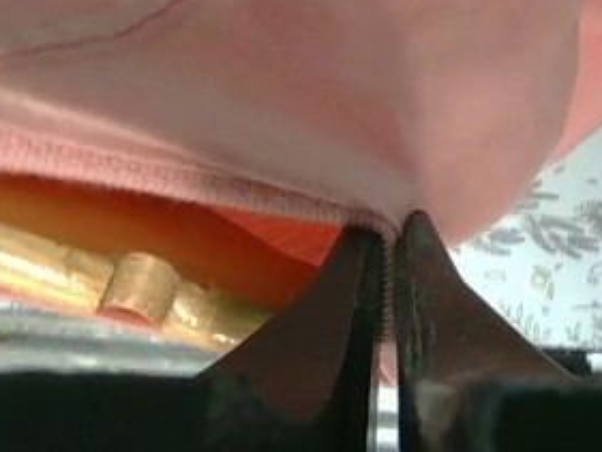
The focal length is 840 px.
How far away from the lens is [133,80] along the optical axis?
144 mm

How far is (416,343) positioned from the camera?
92 mm

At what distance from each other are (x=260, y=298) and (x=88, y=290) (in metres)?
0.026

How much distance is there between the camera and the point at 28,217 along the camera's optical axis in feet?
0.450

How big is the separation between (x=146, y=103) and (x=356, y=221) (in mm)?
39

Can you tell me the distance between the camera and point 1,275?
0.447 feet

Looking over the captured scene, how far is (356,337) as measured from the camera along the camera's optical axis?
3.68 inches

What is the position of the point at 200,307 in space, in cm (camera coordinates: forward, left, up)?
(13.7, 1.5, -1.2)

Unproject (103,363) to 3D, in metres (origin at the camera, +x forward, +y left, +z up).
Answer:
(0.402, 0.088, -0.061)

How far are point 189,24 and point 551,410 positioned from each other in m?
0.134

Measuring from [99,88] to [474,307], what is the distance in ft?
0.242

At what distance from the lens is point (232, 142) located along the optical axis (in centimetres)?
13.6

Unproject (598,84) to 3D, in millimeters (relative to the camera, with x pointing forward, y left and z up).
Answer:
(252, -93, 44)

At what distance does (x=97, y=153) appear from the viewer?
136mm

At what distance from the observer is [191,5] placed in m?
0.159

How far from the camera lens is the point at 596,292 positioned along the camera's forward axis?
1.031 feet
